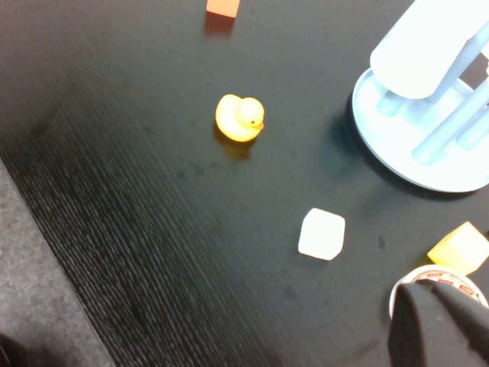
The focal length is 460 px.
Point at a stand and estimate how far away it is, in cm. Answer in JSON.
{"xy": [397, 153], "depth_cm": 50.9}
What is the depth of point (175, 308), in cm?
37.7
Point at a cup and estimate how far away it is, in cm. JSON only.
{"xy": [424, 53], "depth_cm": 42.8}
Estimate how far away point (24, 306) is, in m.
0.98
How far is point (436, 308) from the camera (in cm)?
9.7
